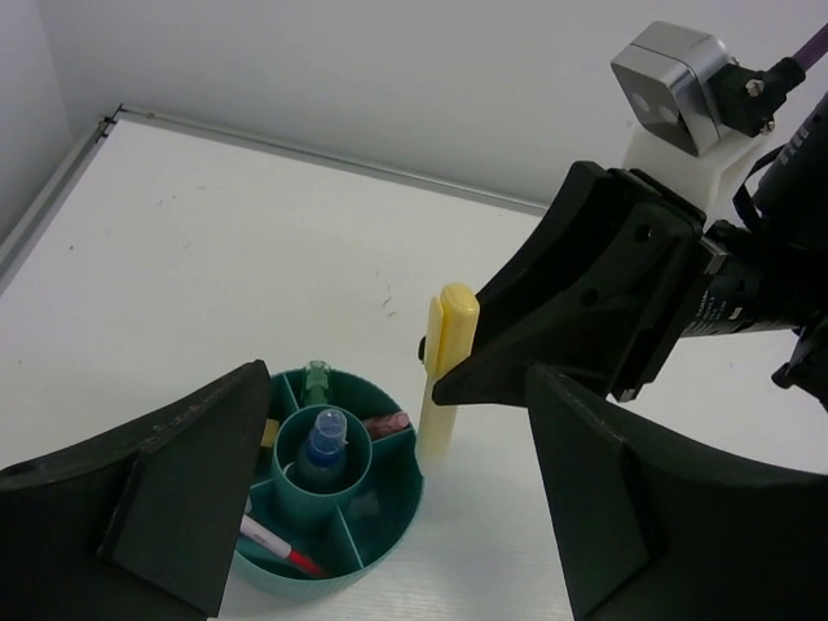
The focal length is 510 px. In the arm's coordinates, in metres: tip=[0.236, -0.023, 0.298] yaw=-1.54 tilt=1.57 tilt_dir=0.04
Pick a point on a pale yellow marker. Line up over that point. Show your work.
Pale yellow marker: pixel (448, 368)
Going straight down, the gripper lands at: (298, 581)
Offset right in the picture ≈ 0.037 m
Offset up in the picture ≈ 0.044 m
Picture right, in the arm's axes = (cos(yaw), sin(yaw)) = (cos(-1.54), sin(-1.54)) = (0.031, -1.000)
Picture up, in the arm's axes = (-sin(yaw), cos(yaw)) = (1.000, 0.031)
Move = offset right × picture right + offset up × picture up = 0.037 × (0.031, -1.000) + 0.044 × (1.000, 0.031) = (0.045, -0.036) m
Target = tip + move = (0.236, -0.023) + (0.045, -0.036) = (0.281, -0.059) m
Distance to move = √(0.045² + (-0.036)²) = 0.058 m
Already lined up (within 0.02 m)? 0.058 ≥ 0.02, so no
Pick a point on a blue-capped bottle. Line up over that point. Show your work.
Blue-capped bottle: pixel (326, 439)
Going straight down, the gripper lands at: (298, 581)
Offset right in the picture ≈ -0.003 m
Offset up in the picture ≈ 0.050 m
Picture right, in the arm's axes = (cos(yaw), sin(yaw)) = (cos(-1.54), sin(-1.54)) = (0.031, -1.000)
Picture up, in the arm's axes = (-sin(yaw), cos(yaw)) = (1.000, 0.031)
Move = offset right × picture right + offset up × picture up = -0.003 × (0.031, -1.000) + 0.050 × (1.000, 0.031) = (0.050, 0.005) m
Target = tip + move = (0.236, -0.023) + (0.050, 0.005) = (0.286, -0.018) m
Distance to move = √(0.050² + 0.005²) = 0.050 m
Already lined up (within 0.02 m)? 0.050 ≥ 0.02, so no
